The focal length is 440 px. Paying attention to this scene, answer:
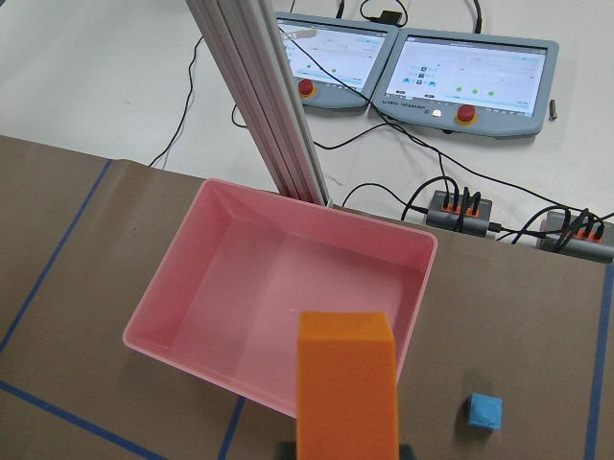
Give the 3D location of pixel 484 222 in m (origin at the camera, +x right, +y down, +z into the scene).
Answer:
(0.275, -0.009, 0.690)

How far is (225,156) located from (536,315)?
0.620 meters

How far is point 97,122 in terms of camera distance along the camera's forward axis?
1.012 meters

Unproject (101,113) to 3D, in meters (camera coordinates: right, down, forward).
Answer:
(-0.477, -0.266, 1.023)

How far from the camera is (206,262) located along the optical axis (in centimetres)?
65.6

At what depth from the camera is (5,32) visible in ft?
4.103

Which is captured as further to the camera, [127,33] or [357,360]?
[127,33]

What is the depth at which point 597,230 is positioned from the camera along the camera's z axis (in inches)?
25.33

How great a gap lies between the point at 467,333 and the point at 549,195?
0.316m

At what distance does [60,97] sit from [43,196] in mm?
405

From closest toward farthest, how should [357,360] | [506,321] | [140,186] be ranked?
[357,360] < [506,321] < [140,186]

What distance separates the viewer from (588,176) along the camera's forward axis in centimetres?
72.4

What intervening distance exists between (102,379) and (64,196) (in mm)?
345

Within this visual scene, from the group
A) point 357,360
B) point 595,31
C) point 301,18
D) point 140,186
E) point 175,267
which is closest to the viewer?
point 357,360

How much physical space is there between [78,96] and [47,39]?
277 mm

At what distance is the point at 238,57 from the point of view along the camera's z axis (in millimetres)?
397

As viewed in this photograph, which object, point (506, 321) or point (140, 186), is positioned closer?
point (506, 321)

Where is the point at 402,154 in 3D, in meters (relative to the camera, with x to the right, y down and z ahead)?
(0.173, -0.136, 0.813)

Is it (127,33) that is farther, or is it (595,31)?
(127,33)

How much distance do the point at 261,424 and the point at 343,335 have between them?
47.5 centimetres

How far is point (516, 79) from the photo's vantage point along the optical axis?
798 mm

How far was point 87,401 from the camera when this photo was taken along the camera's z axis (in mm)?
612

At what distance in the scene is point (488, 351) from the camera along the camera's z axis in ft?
1.778
